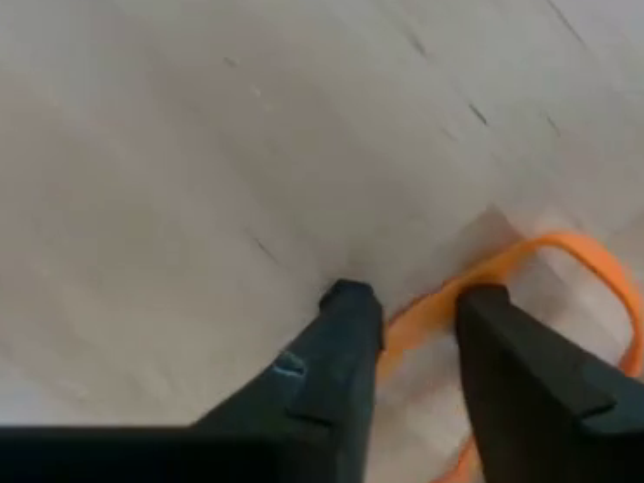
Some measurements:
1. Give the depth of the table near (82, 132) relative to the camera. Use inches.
3.5
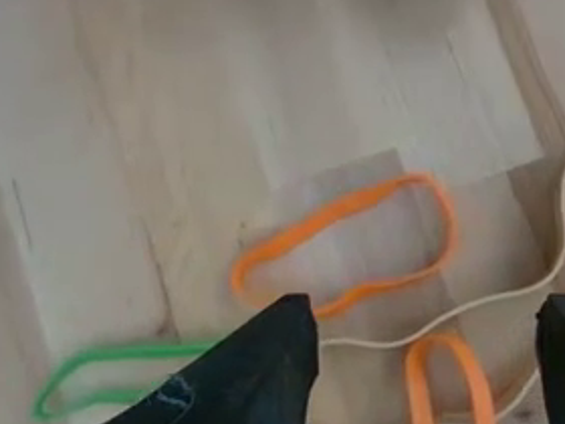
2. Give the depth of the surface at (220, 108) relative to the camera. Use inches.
9.0
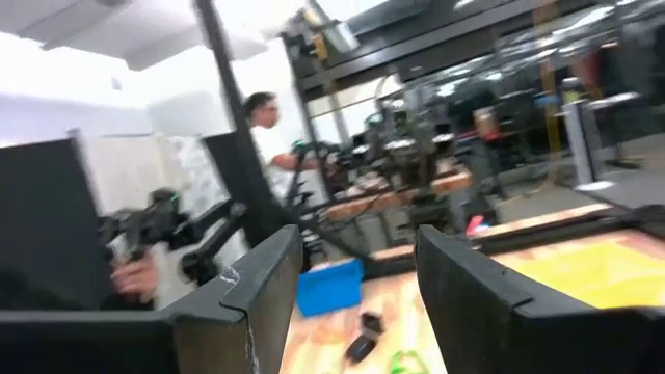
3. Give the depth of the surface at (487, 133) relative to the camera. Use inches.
145.1
